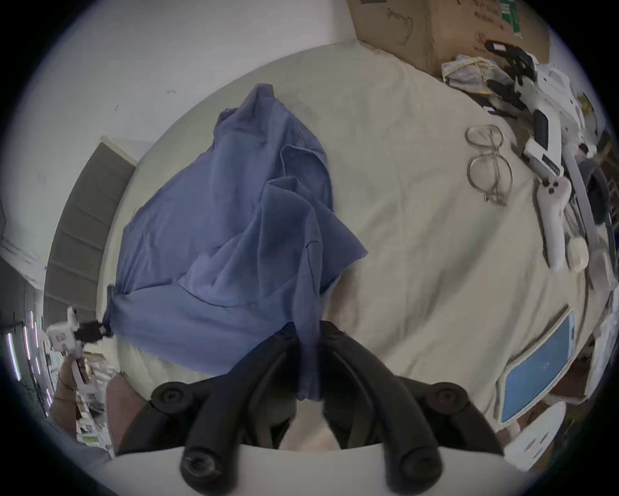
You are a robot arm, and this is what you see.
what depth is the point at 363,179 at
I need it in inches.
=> It's about 7 in away.
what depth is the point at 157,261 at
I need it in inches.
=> It's about 10 in away.
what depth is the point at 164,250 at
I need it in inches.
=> It's about 10 in away.
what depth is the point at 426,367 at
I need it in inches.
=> It's about 4 in away.
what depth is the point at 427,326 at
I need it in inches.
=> It's about 5 in away.
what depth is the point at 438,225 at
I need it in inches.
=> It's about 6 in away.
